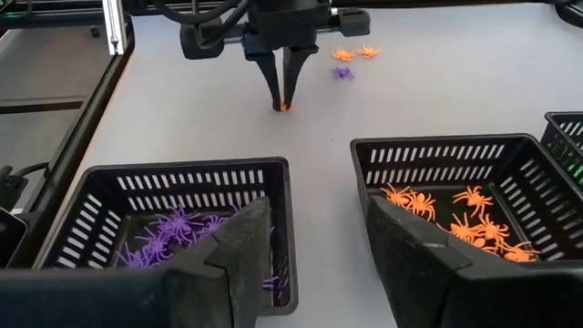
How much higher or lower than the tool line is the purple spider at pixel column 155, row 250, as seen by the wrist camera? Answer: down: 3.5 inches
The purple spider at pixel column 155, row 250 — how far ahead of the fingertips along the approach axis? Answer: 3.9 inches
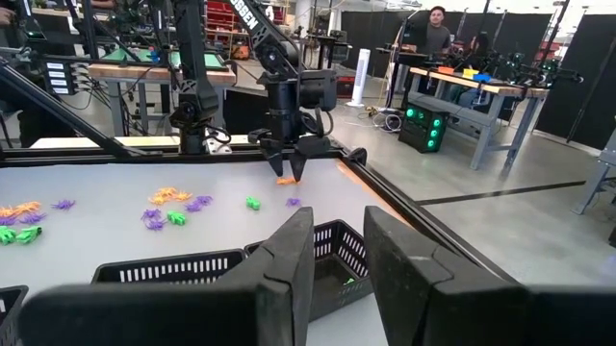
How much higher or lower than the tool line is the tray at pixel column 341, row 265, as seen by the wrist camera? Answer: down: 9.0 inches
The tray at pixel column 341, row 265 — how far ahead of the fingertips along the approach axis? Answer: 11.0 inches
